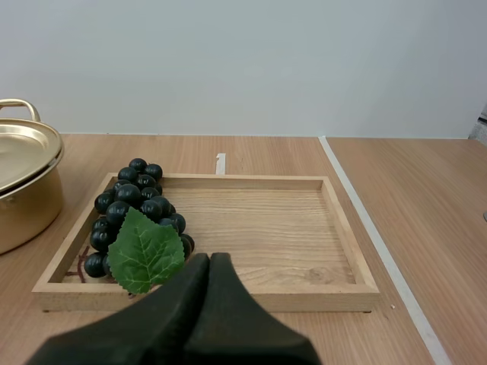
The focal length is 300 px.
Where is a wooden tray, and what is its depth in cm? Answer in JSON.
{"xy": [283, 228], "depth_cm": 30.1}
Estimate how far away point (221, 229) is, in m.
0.30
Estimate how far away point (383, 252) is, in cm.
29.0
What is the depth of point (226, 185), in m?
0.35
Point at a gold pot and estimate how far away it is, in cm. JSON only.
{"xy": [31, 144], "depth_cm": 30.5}
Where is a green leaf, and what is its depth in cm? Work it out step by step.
Position in the image: (146, 254)
Opposite edges: (127, 290), (161, 226)
Size in the image = √((161 - 127)² + (290 - 226)²) = 72 px
Real size ≈ 5.0 cm
Distance from the camera = focal length × real size / size in the image = 300 × 5.0 / 72 = 20.8 cm
